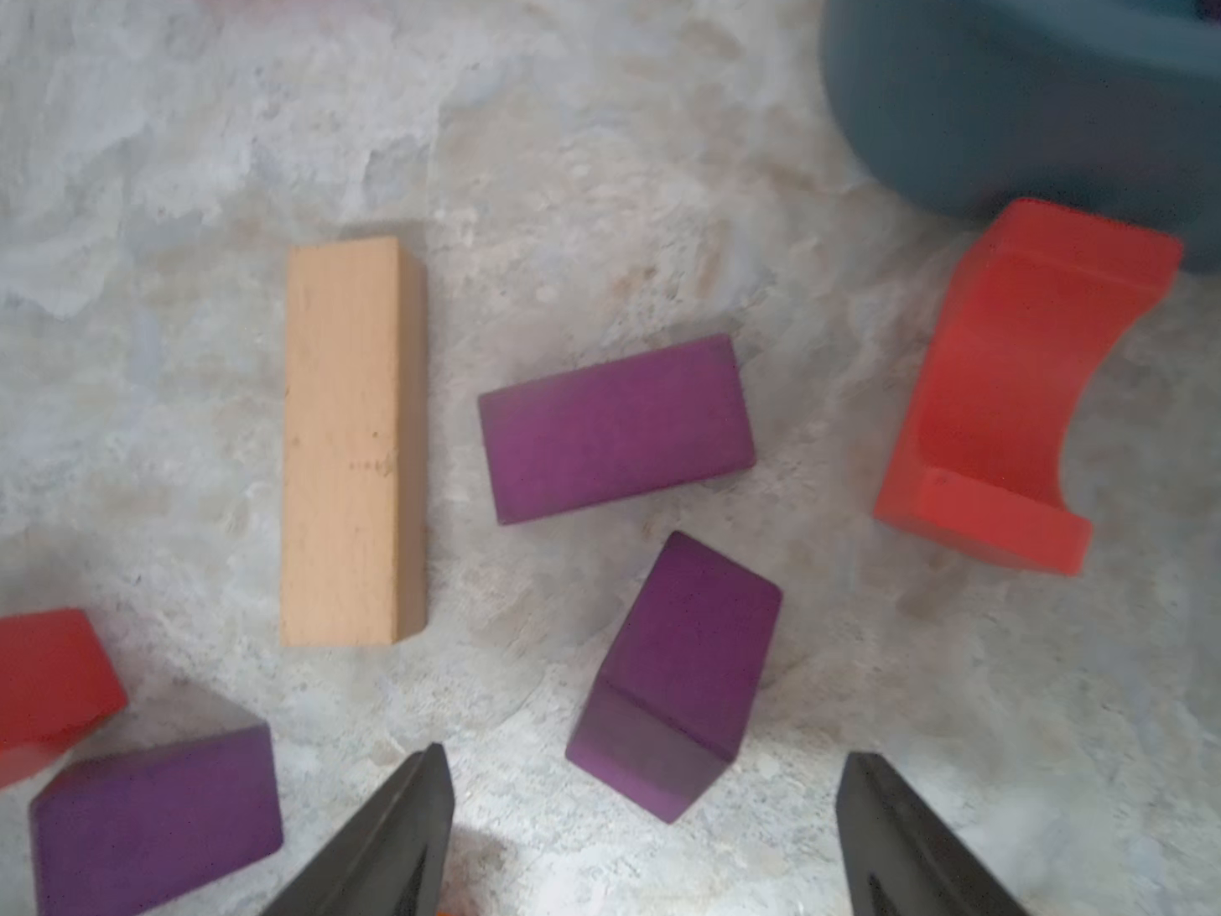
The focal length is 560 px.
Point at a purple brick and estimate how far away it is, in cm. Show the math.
Position in the image: (631, 427)
Edge pixels: (487, 459), (743, 399)
Apparent size = √((743 − 487)² + (459 − 399)²) = 263 px
True size ≈ 5.9 cm
Distance from the camera = focal length × true size ÷ apparent size = 560 × 5.9 ÷ 263 = 12.6 cm
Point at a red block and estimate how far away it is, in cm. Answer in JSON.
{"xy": [5, 689], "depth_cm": 12.5}
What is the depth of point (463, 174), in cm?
14.9
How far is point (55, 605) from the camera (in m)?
0.151
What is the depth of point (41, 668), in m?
0.134
